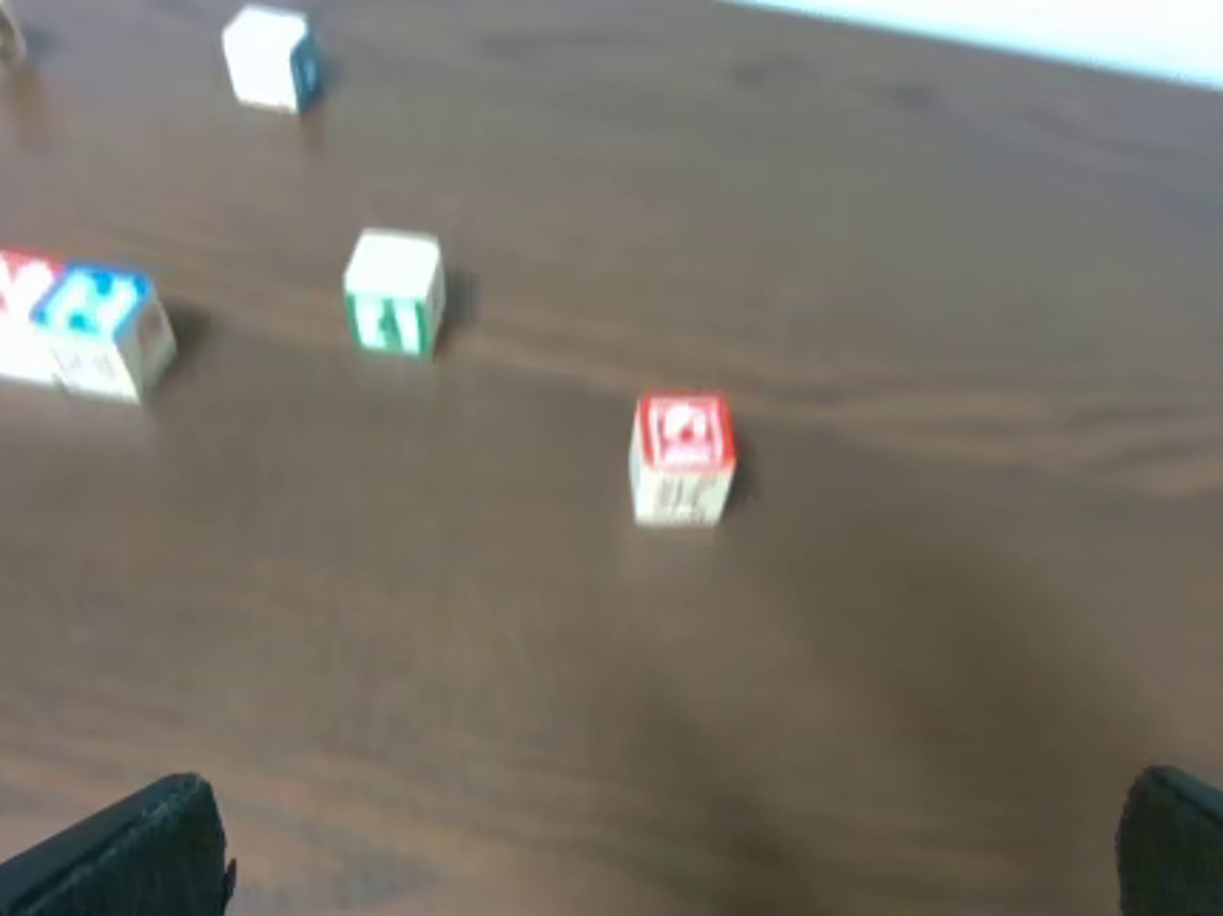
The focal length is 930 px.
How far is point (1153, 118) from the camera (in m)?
0.534
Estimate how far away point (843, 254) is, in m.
0.420
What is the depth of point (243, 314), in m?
0.355
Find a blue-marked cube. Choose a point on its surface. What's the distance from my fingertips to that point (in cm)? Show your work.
Where the fingertips would meet: pixel (655, 847), depth ~ 9.5 cm
Blue-marked cube: pixel (100, 317), depth ~ 30.4 cm
Forward = object depth - fingertip depth = 30.4 - 9.5 = 20.9 cm
Right of the fingertips ~ -18.5 cm
Down from the fingertips ~ -9.8 cm
Distance = sqrt(forward**2 + right**2 + down**2) = sqrt(20.9**2 + (-18.5)**2 + (-9.8)**2) = 29.6 cm
